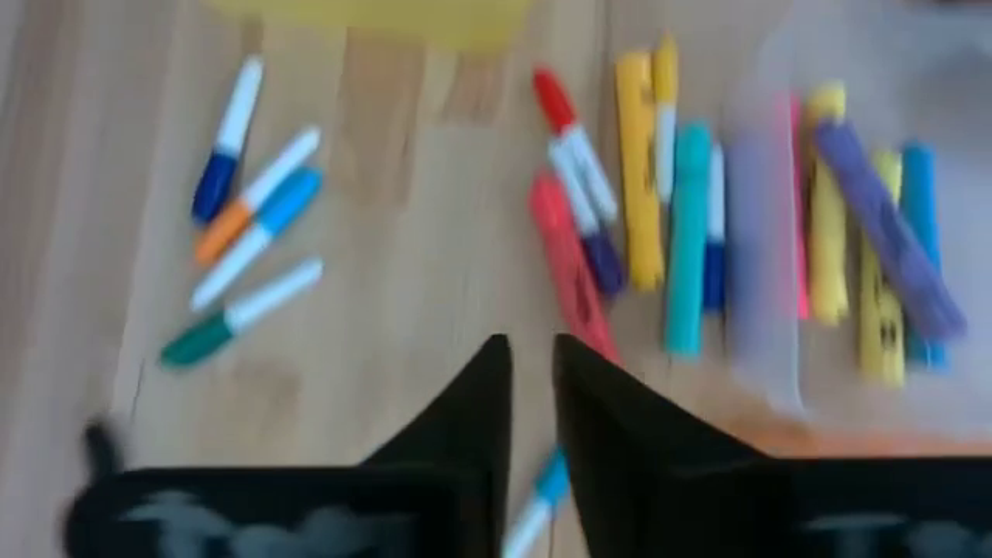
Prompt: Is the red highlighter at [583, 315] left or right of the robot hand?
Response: Right.

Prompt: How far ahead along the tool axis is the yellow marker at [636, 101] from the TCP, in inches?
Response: ~7.3 in.

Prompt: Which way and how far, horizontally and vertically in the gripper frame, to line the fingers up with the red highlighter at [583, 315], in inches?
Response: Right by 1.4 in; down by 2.1 in.

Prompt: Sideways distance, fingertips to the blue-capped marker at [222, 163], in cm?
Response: Left by 14.6 cm.

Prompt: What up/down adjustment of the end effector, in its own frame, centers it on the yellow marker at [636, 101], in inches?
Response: Up by 1.9 in.

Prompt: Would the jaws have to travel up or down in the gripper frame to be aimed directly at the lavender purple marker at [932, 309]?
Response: Down.

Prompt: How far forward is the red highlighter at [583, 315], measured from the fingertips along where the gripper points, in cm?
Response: ~13.5 cm.

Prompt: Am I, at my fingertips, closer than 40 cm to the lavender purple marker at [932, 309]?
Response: Yes.

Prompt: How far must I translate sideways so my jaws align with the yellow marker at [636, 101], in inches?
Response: Right by 2.5 in.

